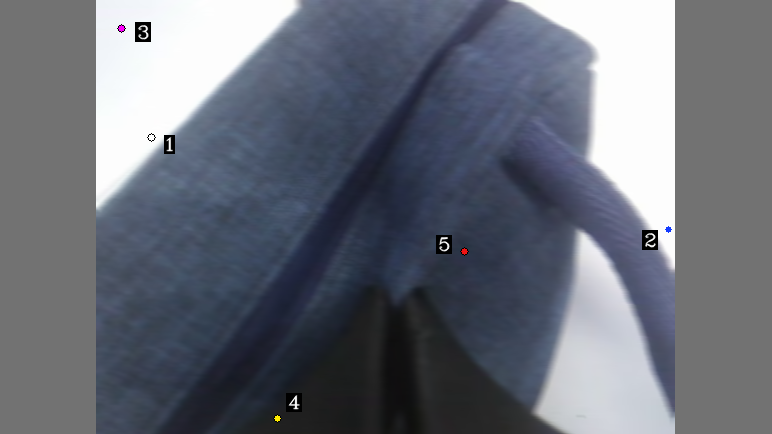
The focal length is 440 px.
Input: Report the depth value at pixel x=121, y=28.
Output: 31.8 cm
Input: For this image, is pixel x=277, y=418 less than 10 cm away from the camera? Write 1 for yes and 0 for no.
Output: 1
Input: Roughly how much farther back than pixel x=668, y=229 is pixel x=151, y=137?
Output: 12.1 cm
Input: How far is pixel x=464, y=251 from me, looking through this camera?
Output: 11.9 cm
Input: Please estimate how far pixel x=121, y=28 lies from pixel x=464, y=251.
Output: 31.9 cm
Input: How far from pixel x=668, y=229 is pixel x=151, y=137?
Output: 38.2 cm
